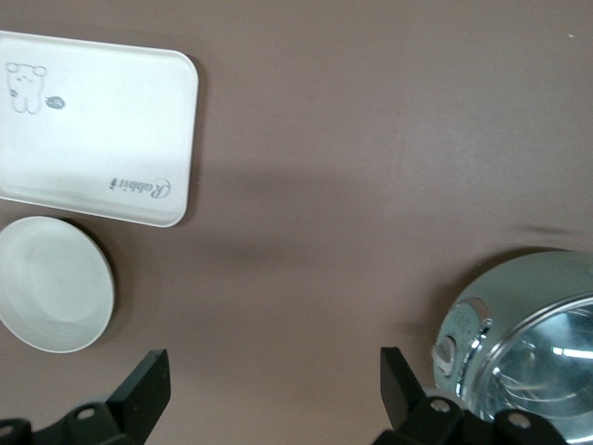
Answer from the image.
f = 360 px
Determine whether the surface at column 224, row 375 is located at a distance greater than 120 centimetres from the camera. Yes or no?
No.

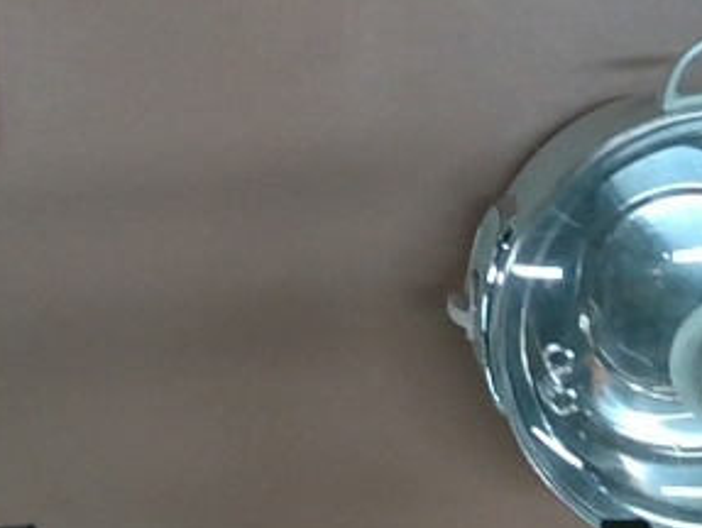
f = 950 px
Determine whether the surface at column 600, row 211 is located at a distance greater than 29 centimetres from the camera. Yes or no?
Yes.

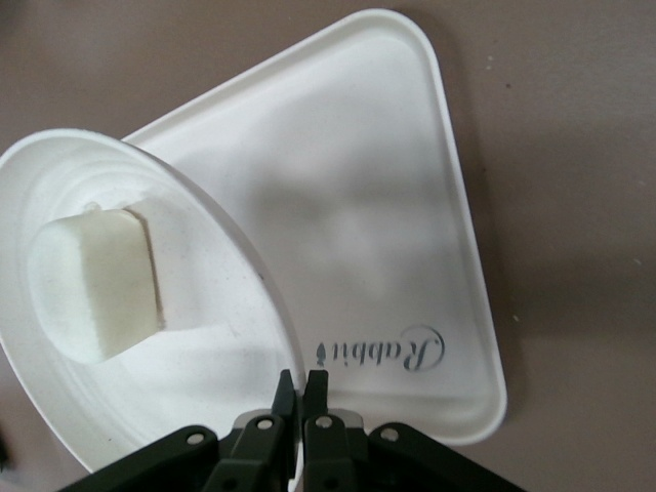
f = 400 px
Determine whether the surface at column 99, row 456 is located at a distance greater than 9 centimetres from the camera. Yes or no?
Yes.

